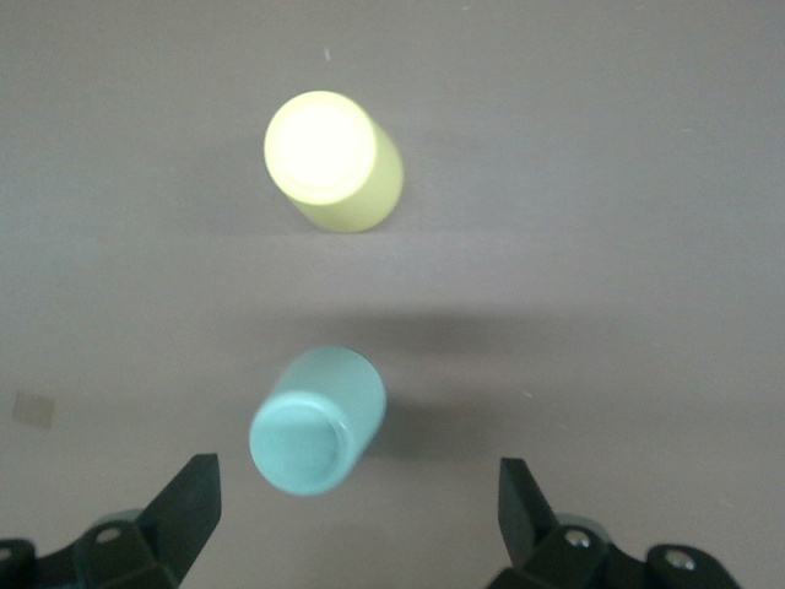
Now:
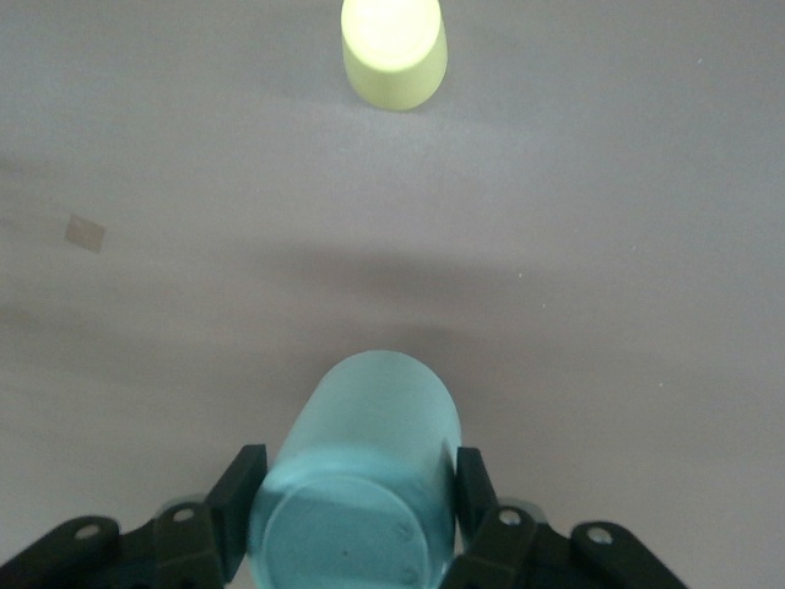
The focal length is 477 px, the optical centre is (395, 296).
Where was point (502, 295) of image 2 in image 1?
[510, 419]
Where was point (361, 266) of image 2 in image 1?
hidden
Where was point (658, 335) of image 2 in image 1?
[708, 442]
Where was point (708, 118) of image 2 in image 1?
[710, 188]
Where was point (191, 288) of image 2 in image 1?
[155, 456]
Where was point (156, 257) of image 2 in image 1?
[113, 425]
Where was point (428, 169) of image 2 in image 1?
[402, 290]
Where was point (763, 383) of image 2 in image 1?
out of view
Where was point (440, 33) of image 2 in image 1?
[381, 154]
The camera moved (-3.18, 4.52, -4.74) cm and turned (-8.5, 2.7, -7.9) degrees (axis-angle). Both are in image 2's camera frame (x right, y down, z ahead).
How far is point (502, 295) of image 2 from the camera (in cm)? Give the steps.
Same point in image 1: (510, 419)
Lens distortion: small
Corrected for the turn = (510, 419) rotated by (8.5, -2.7, 7.9) degrees = (471, 358)
Disparity in y = 358 - 295 = 63 px
Pixels from centre = 358 - 296 = 62 px
Depth = (focal length * move down - pixels from centre * move ahead) / disparity = (477 * 4.52 - 62 * (-4.74)) / 63 = (2156.04 - (-293.88)) / 63 = 2449.92 / 63 = 38.9 cm
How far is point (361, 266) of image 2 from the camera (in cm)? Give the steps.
Same point in image 1: hidden, so can't triangulate
Depth by eye: about 38.1 cm
